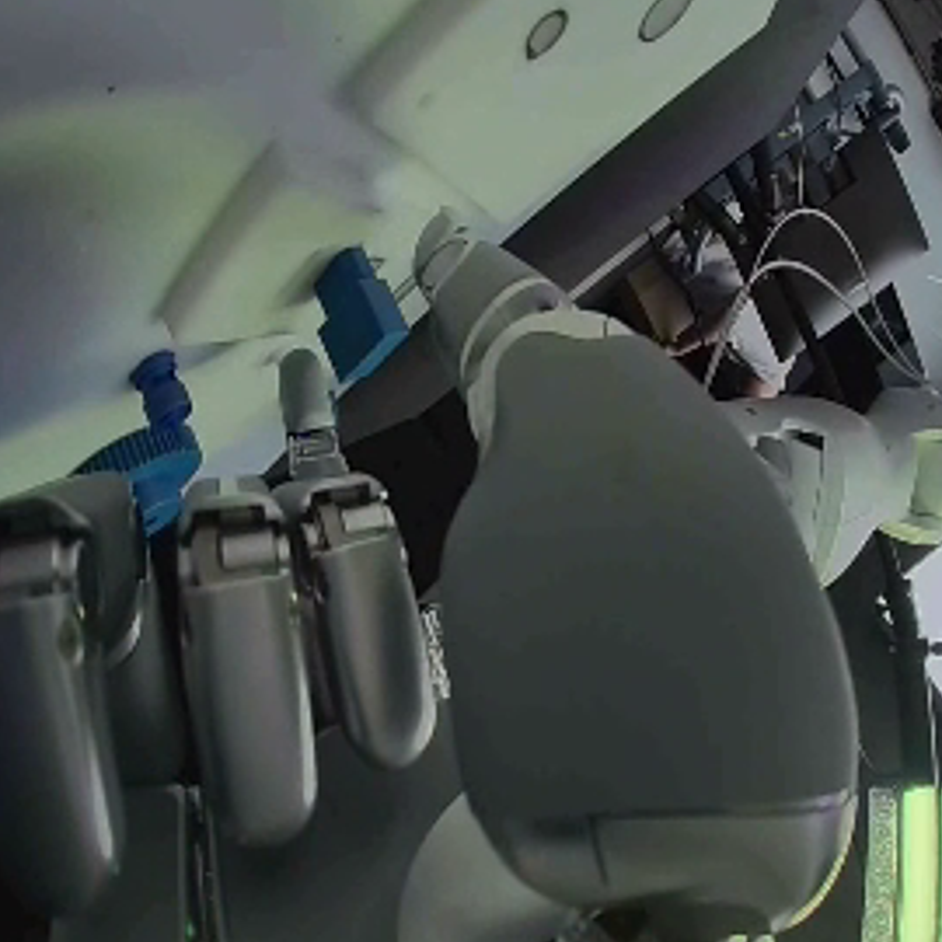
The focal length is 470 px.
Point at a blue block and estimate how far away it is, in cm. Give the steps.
Pixel: (368, 326)
Edge pixels: (321, 330), (393, 294)
Size in the image = √((393 − 321)² + (330 − 294)²) = 80 px
Real size ≈ 2.2 cm
Depth = focal length × real size ÷ size in the image = 470 × 2.2 ÷ 80 = 12.9 cm
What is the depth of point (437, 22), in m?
0.078
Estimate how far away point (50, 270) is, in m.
0.068
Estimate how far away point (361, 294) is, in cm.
12.4
